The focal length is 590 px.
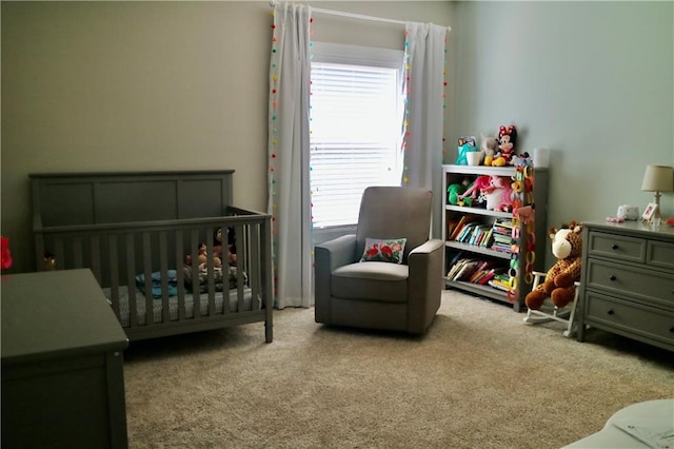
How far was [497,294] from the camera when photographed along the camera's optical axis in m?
4.50

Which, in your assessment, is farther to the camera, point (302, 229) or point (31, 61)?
point (302, 229)

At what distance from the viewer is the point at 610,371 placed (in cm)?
319

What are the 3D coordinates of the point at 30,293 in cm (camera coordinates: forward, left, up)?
(171, 90, -20)

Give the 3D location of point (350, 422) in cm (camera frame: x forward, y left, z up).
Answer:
(261, -6, -88)

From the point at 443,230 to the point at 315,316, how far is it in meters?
1.59

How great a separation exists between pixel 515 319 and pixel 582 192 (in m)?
1.03

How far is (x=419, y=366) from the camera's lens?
128 inches

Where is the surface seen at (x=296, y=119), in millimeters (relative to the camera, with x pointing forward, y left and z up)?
(4375, 302, 781)

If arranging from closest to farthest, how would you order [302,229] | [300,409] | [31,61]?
[300,409], [31,61], [302,229]

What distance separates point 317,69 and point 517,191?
178cm

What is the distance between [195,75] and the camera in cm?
410

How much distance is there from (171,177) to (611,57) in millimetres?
3085

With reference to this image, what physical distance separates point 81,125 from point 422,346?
2.56 metres

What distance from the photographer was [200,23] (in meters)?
4.08

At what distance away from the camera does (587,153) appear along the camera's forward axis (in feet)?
13.6

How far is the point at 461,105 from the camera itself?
5.18 meters

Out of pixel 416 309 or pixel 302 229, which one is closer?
pixel 416 309

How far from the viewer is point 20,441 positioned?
127 cm

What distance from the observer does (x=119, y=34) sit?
382 cm

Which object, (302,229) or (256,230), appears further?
(302,229)

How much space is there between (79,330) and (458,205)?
3817mm

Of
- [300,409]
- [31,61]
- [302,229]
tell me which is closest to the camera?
[300,409]
